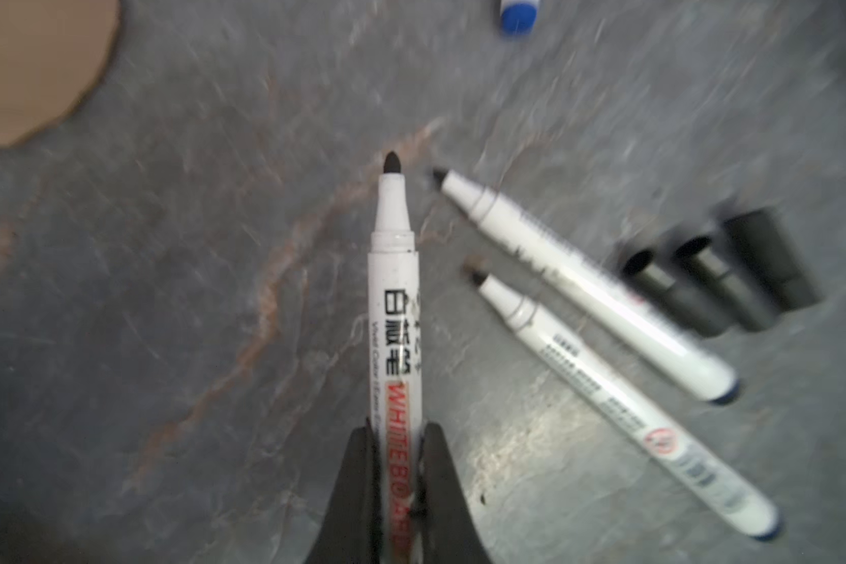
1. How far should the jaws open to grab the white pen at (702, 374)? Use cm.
1.5 centimetres
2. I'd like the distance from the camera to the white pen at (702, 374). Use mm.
116 millimetres
